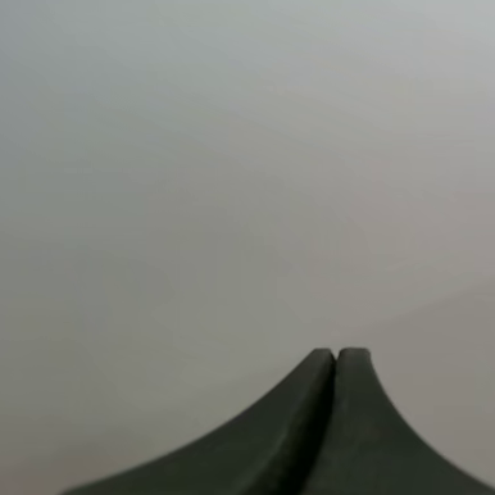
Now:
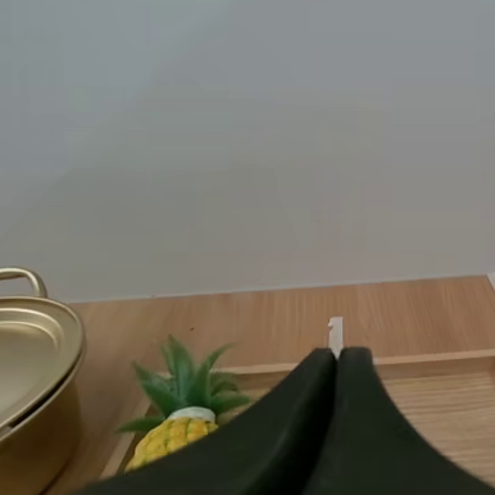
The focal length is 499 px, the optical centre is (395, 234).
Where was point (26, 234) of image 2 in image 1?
out of view
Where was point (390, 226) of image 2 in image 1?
out of view
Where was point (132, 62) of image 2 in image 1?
[126, 398]
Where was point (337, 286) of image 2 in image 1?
out of view
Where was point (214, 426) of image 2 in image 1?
out of view
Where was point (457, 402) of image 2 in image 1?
out of view
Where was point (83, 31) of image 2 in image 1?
[91, 368]
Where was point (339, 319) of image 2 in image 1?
out of view
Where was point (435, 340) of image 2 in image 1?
out of view
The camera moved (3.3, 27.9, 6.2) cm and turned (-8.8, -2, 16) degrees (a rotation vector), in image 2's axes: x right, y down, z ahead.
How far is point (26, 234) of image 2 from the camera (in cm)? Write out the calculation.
Same point in image 1: out of view, so can't triangulate
Estimated depth ~ 46.2 cm
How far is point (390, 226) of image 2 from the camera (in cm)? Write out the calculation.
Same point in image 1: out of view, so can't triangulate
Estimated depth ~ 49.4 cm
